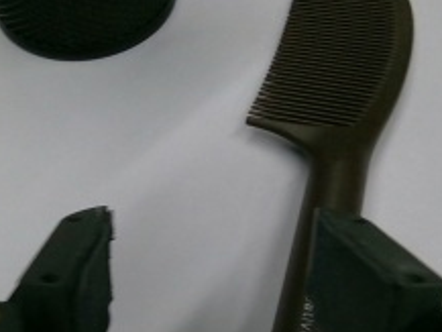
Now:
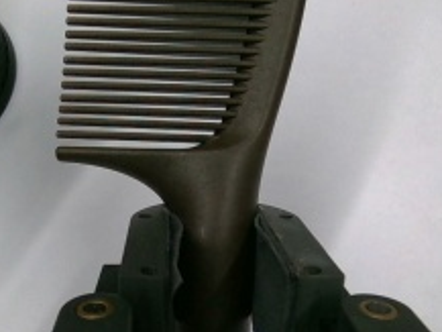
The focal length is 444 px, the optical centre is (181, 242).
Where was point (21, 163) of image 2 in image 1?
[165, 75]
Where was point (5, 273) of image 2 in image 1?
[128, 163]
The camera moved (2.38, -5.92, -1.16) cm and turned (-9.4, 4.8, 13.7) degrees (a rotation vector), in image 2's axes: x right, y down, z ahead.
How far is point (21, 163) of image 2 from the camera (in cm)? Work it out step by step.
In image 1: (165, 75)
Lens distortion: small
Without the rotation = (165, 75) rotated by (9.4, -4.8, -13.7) degrees = (73, -2)
Parallax in y = -2 − 163 = -165 px
Pixels from centre = -2 − 242 = -244 px
Depth = (focal length × move down − pixels from centre × move ahead) / parallax = (444 × (-5.92) − (-244) × (-1.16)) / (-165) = (-2628.48 − 283.04) / (-165) = -2911.52 / (-165) = 17.6 cm
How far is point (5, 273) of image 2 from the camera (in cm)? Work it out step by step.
In image 1: (128, 163)
Lens distortion: small
Without the rotation = (128, 163) rotated by (9.4, -4.8, -13.7) degrees = (60, 104)
Parallax in y = 104 − 273 = -169 px
Pixels from centre = 104 − 242 = -138 px
Depth = (focal length × move down − pixels from centre × move ahead) / parallax = (444 × (-5.92) − (-138) × (-1.16)) / (-169) = (-2628.48 − 160.08) / (-169) = -2788.56 / (-169) = 16.5 cm
